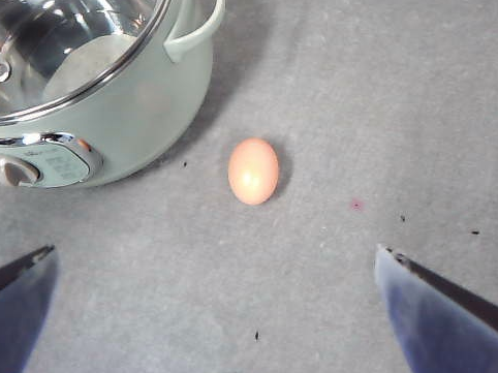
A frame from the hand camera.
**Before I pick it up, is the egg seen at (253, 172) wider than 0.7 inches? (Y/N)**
Y.

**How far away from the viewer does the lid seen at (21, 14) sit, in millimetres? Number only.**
436

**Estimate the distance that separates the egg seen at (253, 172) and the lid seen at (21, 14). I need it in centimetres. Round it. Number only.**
27

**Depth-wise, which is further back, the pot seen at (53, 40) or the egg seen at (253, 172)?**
pot

